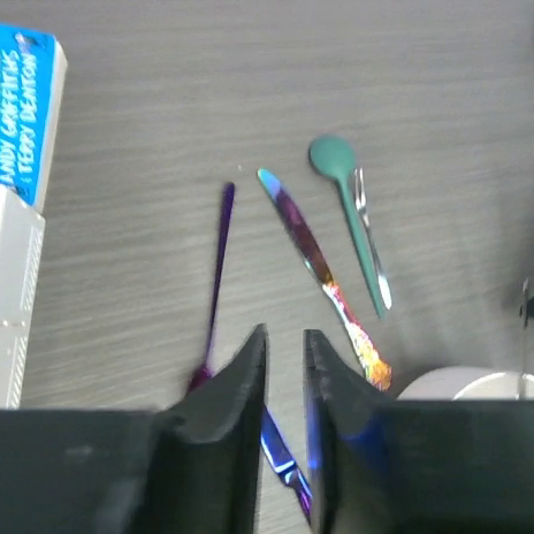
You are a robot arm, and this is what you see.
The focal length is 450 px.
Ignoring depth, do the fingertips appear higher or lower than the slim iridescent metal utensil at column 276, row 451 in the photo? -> Higher
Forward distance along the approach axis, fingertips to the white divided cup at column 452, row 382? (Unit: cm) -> 7.9 cm
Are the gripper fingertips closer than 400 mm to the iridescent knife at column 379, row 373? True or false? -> True
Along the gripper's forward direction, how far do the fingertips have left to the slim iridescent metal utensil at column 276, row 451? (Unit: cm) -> 4.9 cm
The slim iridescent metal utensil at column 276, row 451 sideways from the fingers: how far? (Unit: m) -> 0.015 m left
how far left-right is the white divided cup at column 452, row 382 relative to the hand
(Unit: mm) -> 123 mm right
